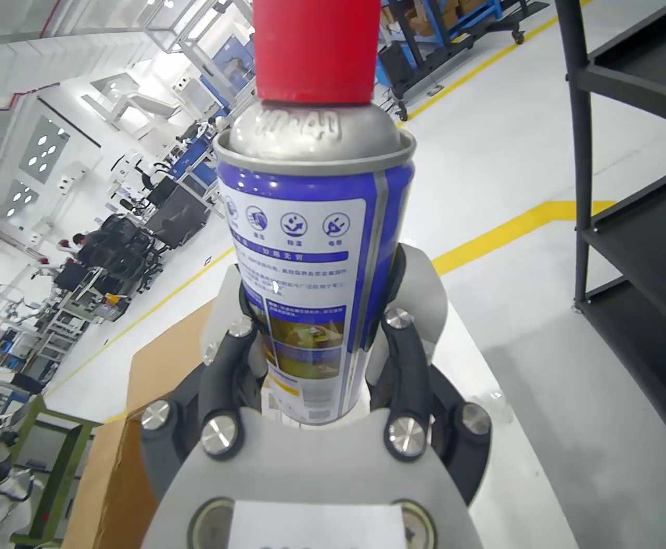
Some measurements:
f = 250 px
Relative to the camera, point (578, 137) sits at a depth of 334 millimetres.
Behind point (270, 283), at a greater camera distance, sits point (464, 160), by 1297 millimetres.
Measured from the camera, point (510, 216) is 1026 millimetres away.
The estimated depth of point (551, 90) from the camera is 1220 millimetres.
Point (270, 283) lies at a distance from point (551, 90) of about 2001 millimetres.
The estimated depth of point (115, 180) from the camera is 4173 millimetres.
